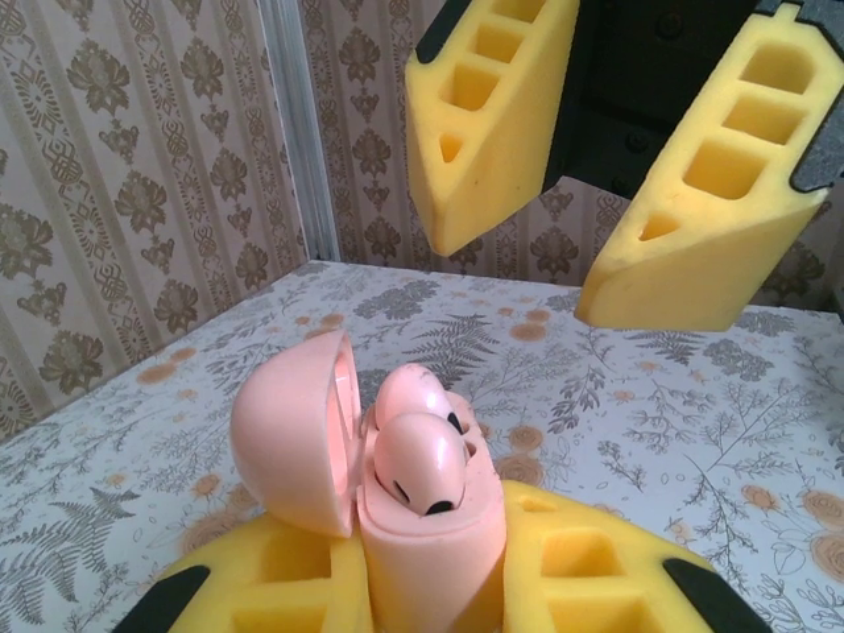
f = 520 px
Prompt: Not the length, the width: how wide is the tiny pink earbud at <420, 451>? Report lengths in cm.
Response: approximately 1.2 centimetres

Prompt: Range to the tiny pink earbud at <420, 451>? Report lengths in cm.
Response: approximately 6.7 centimetres

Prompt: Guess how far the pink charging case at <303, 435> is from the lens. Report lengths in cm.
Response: approximately 6.2 centimetres

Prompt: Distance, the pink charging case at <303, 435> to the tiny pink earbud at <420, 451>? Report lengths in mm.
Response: approximately 15 millimetres

